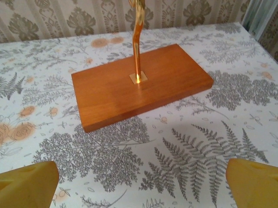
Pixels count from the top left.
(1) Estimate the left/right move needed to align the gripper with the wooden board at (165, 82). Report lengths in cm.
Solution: Maybe 4.0 cm to the right.
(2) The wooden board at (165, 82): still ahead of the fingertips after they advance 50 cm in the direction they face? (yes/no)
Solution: no
